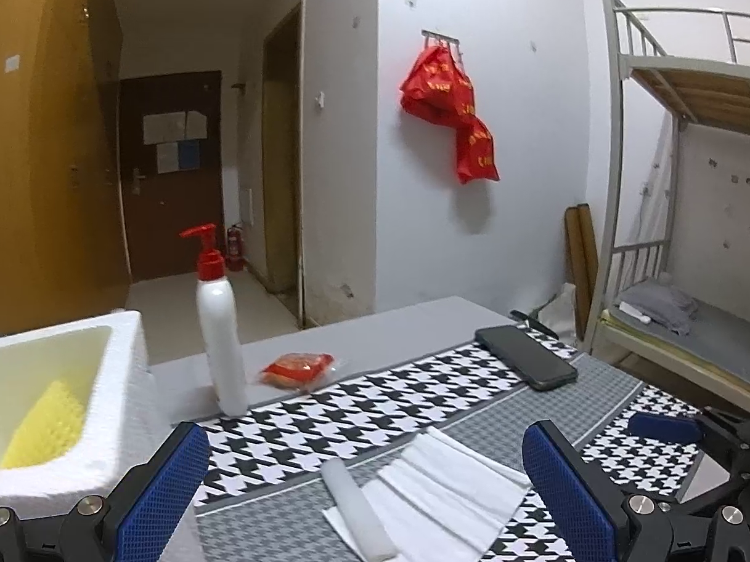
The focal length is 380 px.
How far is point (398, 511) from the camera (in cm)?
26.8
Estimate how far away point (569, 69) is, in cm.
169.4
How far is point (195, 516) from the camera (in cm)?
24.7
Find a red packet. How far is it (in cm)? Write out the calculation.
Location: (299, 369)
Edge pixels: (262, 370), (326, 372)
Apparent size = sqrt((326 - 262)^2 + (372 - 370)^2) = 64 px
Real size: about 7.8 cm
Distance from the camera = focal length * real size / apparent size = 380 * 7.8 / 64 = 46.3 cm
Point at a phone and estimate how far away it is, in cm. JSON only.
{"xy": [525, 356], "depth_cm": 48.2}
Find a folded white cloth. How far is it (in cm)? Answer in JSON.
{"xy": [445, 513], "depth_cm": 26.2}
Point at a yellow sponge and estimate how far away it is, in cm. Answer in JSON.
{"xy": [47, 427], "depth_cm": 17.1}
